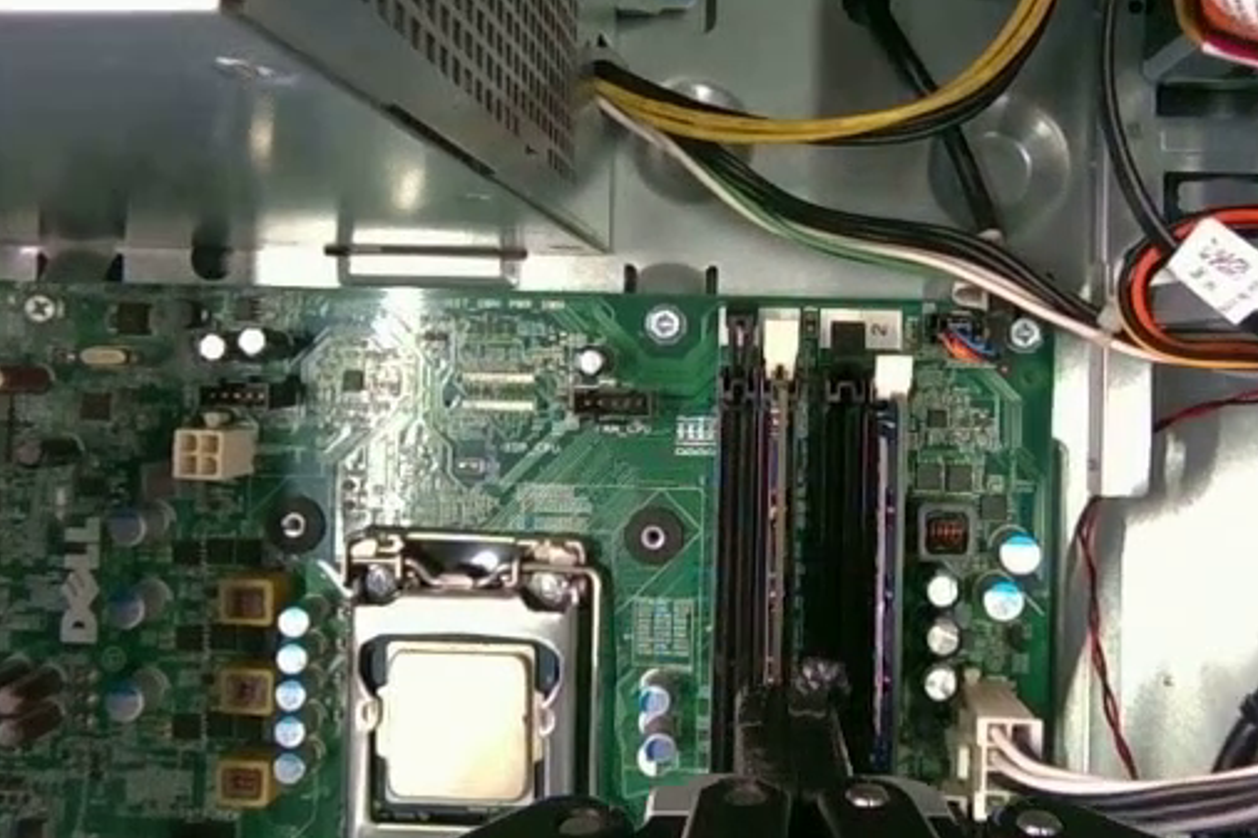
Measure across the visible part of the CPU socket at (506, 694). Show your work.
Real size: about 5.0 cm
Opposite edges: (349, 693), (598, 696)
Size in the image = sqrt((598 - 349)^2 + (696 - 693)^2) = 249 px
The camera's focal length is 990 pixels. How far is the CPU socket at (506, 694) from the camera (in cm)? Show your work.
Distance from the camera = focal length * real size / size in the image = 990 * 5.0 / 249 = 19.9 cm
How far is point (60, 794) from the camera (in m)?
0.205
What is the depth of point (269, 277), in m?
0.210
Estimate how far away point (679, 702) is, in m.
0.199
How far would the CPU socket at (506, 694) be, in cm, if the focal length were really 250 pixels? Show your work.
Distance from the camera = focal length * real size / size in the image = 250 * 5.0 / 249 = 5.0 cm
